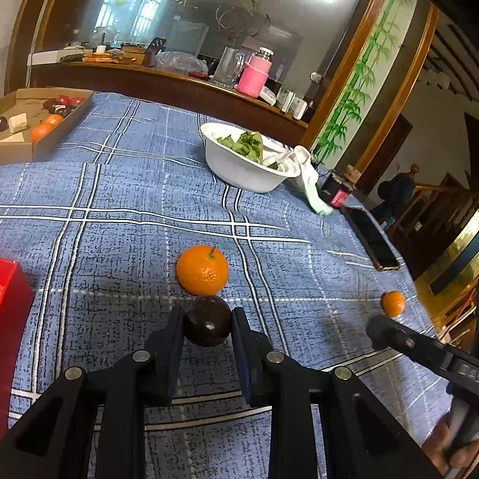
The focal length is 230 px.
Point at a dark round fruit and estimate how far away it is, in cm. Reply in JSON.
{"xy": [208, 321], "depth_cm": 10.6}
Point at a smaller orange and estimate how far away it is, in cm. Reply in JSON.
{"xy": [392, 303], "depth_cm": 21.6}
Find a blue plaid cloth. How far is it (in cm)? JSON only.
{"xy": [121, 206], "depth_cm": 19.5}
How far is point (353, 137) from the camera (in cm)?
71.7
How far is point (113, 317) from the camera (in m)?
0.129
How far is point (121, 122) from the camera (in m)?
0.332
